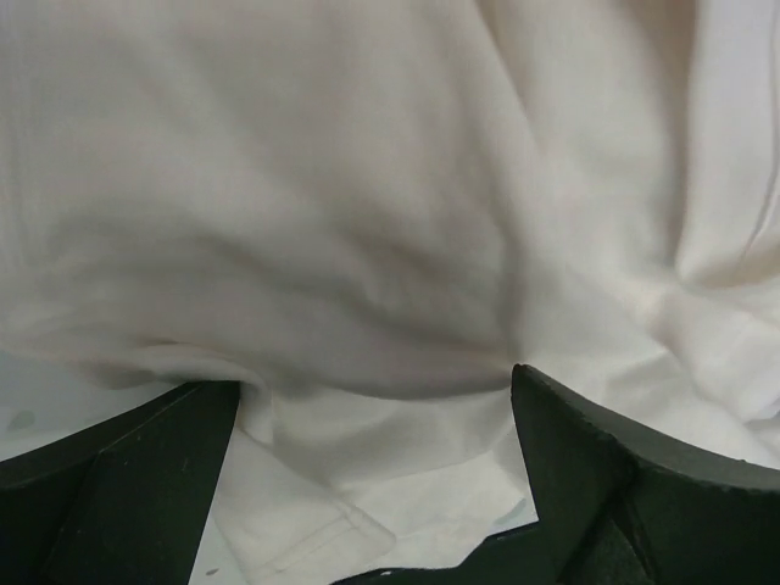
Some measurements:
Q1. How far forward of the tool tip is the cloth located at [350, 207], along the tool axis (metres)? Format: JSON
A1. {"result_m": 0.017}

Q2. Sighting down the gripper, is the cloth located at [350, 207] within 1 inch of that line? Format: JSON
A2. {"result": false}

